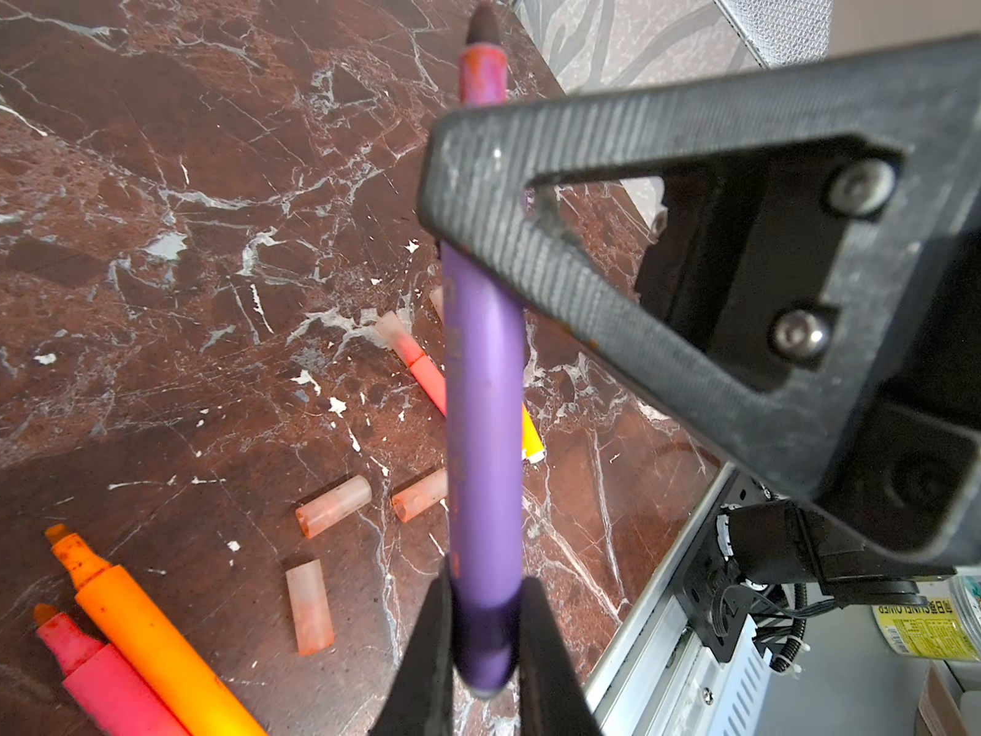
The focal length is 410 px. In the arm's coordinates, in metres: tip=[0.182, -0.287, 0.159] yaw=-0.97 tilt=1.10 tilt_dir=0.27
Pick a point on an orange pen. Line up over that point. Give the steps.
Orange pen: at (157, 630)
Spot straight below the gripper: (328, 621)
Offset right in the picture ≈ -0.065 m
Offset up in the picture ≈ -0.004 m
Picture right, in the arm's axes = (cos(yaw), sin(yaw)) = (cos(-0.97), sin(-0.97)) = (0.565, -0.825)
Picture up, in the arm's axes = (-sin(yaw), cos(yaw)) = (0.825, 0.565)
Move = offset right × picture right + offset up × picture up = -0.065 × (0.565, -0.825) + (-0.004) × (0.825, 0.565) = (-0.040, 0.051) m
Goal = tip + move = (0.182, -0.287) + (-0.040, 0.051) = (0.142, -0.236) m
Distance to move = √((-0.040)² + 0.051²) = 0.065 m
Lined up already (within 0.02 m)? 0.065 ≥ 0.02, so no
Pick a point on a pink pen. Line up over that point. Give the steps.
Pink pen: at (106, 689)
Spot straight below the gripper: (328, 621)
Offset right in the picture ≈ -0.075 m
Offset up in the picture ≈ -0.020 m
Picture right, in the arm's axes = (cos(yaw), sin(yaw)) = (cos(-0.97), sin(-0.97)) = (0.565, -0.825)
Picture up, in the arm's axes = (-sin(yaw), cos(yaw)) = (0.825, 0.565)
Move = offset right × picture right + offset up × picture up = -0.075 × (0.565, -0.825) + (-0.020) × (0.825, 0.565) = (-0.059, 0.051) m
Goal = tip + move = (0.182, -0.287) + (-0.059, 0.051) = (0.123, -0.236) m
Distance to move = √((-0.059)² + 0.051²) = 0.078 m
Lined up already (within 0.02 m)? 0.078 ≥ 0.02, so no
